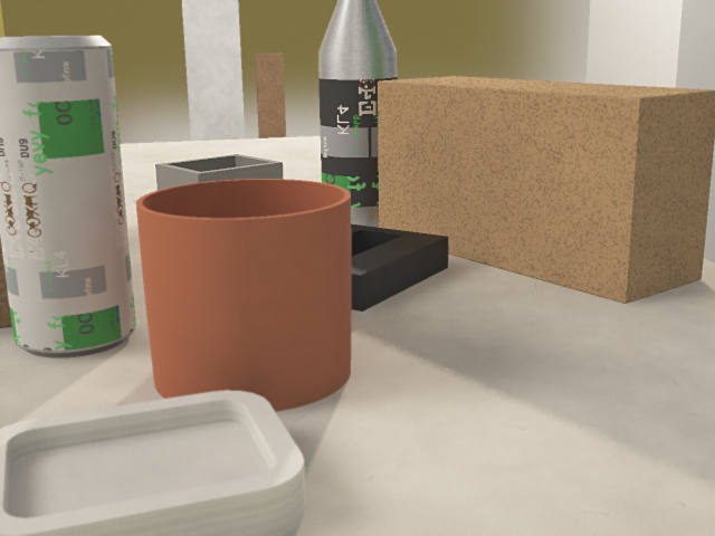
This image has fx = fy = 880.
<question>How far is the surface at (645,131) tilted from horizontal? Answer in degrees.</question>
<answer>approx. 90°</answer>
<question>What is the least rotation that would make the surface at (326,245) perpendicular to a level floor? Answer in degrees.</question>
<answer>approx. 0°</answer>
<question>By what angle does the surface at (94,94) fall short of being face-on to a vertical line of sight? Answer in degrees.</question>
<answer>approx. 90°</answer>
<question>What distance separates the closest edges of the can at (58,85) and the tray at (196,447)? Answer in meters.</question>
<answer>approx. 0.092 m</answer>
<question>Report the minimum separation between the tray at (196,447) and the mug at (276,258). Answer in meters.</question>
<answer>approx. 0.014 m</answer>
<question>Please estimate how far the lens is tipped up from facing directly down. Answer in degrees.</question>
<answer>approx. 74°</answer>
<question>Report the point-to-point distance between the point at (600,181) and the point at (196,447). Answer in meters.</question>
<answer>approx. 0.254 m</answer>
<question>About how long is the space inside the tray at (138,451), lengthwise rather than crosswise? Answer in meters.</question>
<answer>approx. 0.074 m</answer>
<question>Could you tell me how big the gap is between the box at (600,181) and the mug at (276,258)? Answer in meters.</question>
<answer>approx. 0.134 m</answer>
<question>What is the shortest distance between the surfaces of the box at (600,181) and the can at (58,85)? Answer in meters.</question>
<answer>approx. 0.206 m</answer>
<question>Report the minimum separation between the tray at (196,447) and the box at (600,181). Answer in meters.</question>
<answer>approx. 0.218 m</answer>
